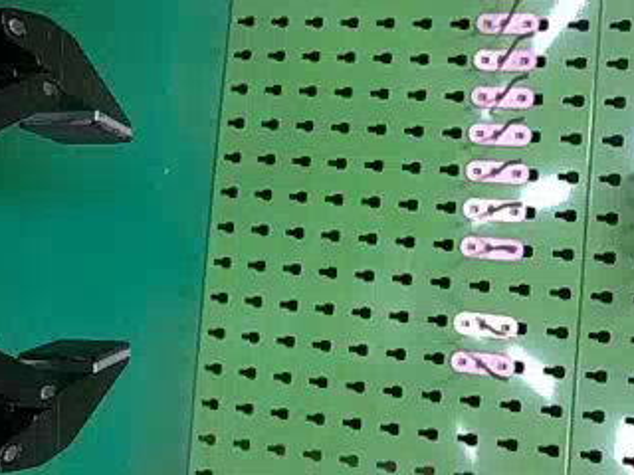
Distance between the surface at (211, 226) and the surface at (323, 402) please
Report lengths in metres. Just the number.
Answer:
0.302
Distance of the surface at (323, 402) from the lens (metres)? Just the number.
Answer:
0.601
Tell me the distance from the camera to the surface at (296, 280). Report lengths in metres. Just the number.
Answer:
0.613
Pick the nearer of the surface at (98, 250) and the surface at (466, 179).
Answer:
surface at (98, 250)
